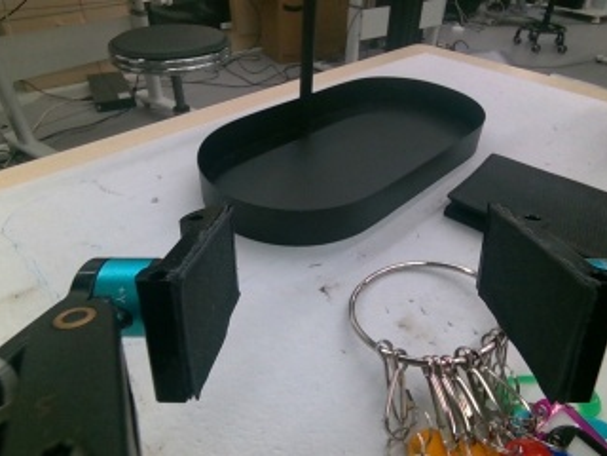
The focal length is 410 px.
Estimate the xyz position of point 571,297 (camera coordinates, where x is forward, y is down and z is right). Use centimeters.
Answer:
(7.4, 1.3, 5.0)

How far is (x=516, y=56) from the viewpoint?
9.025 ft

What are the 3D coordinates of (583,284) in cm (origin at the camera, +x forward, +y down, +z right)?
(7.1, 1.0, 5.0)

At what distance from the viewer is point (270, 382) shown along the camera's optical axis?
201 millimetres

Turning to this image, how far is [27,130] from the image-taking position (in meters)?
1.562

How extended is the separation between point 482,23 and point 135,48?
3.254 meters

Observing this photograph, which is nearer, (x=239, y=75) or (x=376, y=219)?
(x=376, y=219)

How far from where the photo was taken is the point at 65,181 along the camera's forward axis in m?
0.341

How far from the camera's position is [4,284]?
0.829 ft

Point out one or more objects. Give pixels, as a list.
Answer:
- key ring [399,304]

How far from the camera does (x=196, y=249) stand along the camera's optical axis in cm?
8.4

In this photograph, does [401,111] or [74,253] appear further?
[401,111]

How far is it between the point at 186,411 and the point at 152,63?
3.313 ft

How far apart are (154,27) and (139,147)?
99.9 cm

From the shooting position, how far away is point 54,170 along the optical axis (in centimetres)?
35.4

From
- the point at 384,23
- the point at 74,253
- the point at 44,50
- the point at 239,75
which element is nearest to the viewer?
the point at 74,253

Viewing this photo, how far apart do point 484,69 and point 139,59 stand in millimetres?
811

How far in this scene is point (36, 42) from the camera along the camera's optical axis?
1484mm
